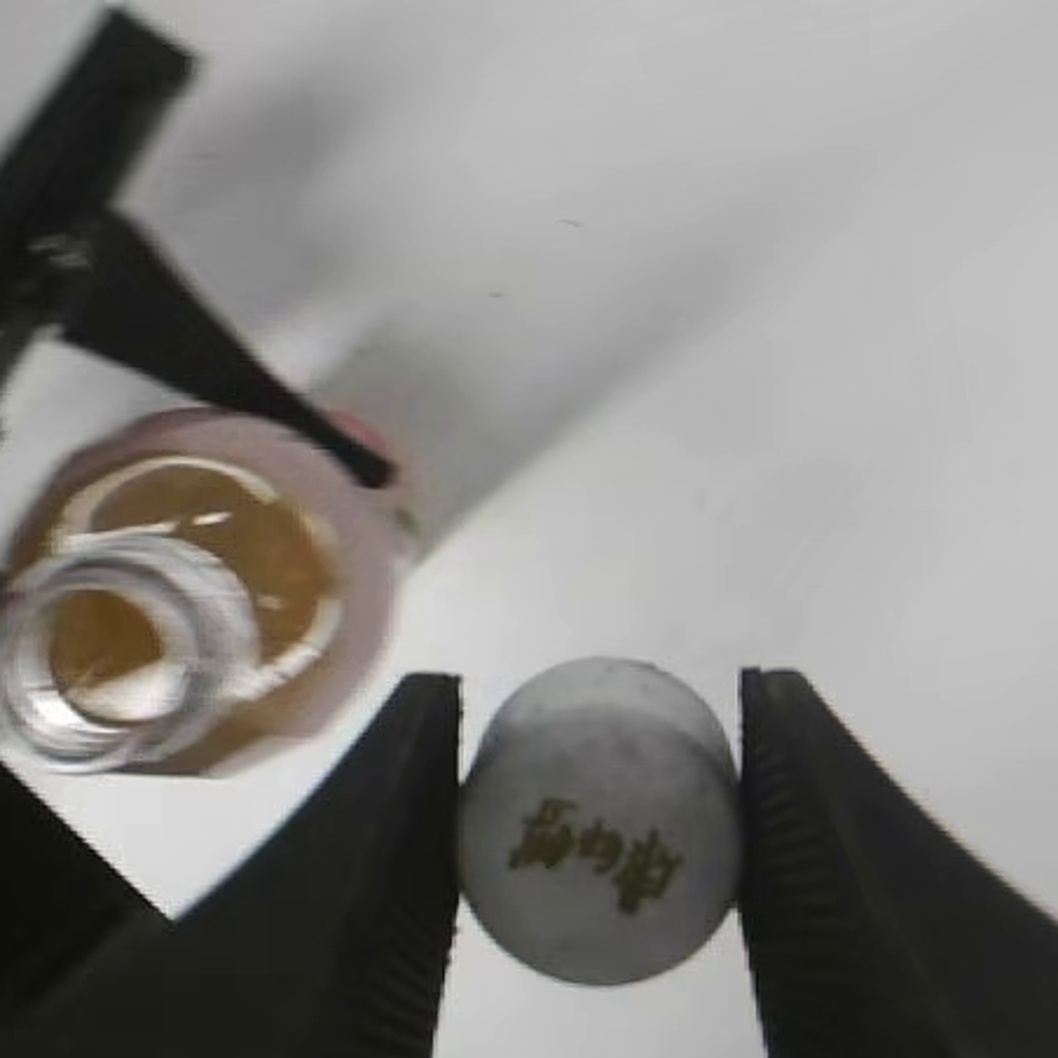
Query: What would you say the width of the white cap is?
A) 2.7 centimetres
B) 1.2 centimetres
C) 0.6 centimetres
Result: A
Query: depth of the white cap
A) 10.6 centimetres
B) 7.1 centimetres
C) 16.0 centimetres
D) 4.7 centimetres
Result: A
